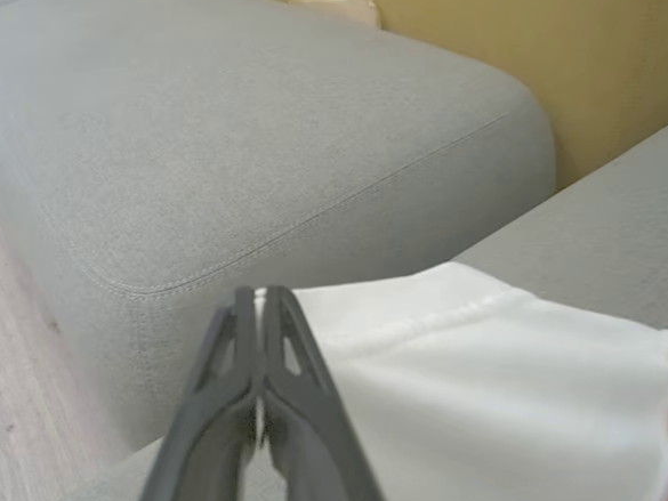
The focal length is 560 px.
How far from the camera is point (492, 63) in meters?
0.748

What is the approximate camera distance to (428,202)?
560 mm

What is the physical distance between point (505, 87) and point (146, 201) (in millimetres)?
416

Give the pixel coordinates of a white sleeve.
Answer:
(507, 412)

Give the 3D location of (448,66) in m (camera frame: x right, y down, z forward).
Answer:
(0.130, -0.213, 0.669)

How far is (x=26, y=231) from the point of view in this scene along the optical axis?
57.8 cm

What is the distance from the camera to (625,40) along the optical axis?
2.061 ft

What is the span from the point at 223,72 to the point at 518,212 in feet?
1.252

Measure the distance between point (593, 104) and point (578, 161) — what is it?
0.076 meters

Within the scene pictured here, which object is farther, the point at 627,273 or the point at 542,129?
the point at 542,129

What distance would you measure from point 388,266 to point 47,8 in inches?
34.71

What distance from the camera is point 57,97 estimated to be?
0.678m

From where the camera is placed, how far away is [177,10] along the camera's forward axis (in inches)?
35.02

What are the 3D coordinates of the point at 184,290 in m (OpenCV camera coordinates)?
(-0.121, 0.032, 0.441)

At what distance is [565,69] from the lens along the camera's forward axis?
680 millimetres

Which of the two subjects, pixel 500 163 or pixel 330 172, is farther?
pixel 500 163

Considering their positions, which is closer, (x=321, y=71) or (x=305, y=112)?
(x=305, y=112)

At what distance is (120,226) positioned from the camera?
0.477 m
